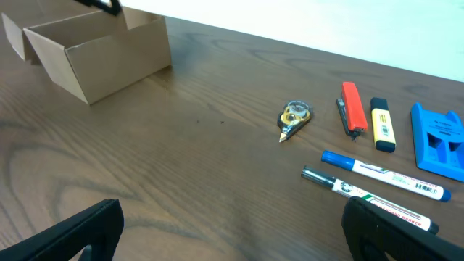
Suppose the wrist-camera picture is spun 180 degrees. Of the yellow marker near x=384, y=136 or the blue-capped whiteboard marker near x=431, y=191, which ends up closer to the image's top? Format: JSON
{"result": "the blue-capped whiteboard marker"}
Scanning the photo from its right edge to its left, does the centre come before or after the blue pack? Format: JSON
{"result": "after"}
